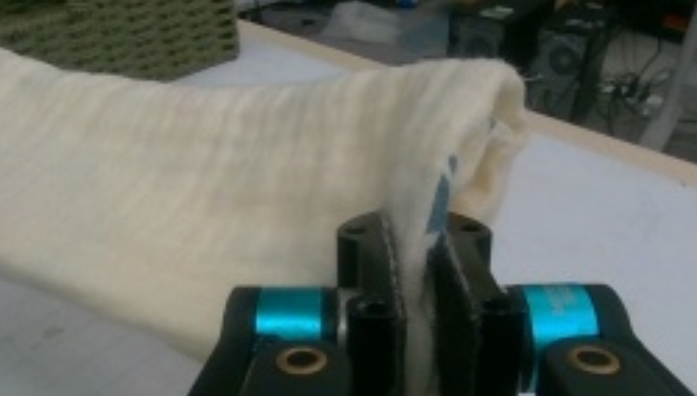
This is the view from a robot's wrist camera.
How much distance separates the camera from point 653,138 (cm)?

174.0 cm.

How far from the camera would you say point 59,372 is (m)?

0.258 m.

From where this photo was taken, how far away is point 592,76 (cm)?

181.2 cm.

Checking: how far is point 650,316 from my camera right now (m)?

0.294 m.

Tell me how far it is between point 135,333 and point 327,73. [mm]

331 mm.

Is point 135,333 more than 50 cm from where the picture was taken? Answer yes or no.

No.

